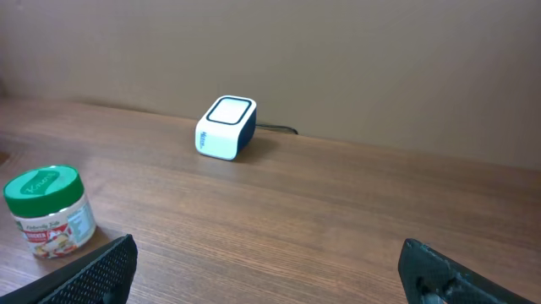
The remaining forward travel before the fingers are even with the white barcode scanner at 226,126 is 0.402 m.
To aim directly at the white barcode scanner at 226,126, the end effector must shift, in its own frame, down.
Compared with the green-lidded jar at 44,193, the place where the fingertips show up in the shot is lower.
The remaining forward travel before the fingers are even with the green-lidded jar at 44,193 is 0.155 m.
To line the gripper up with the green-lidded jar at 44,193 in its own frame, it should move 0.224 m left and 0.080 m down.
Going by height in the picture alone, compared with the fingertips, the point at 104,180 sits higher.
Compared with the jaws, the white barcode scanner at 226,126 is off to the left.
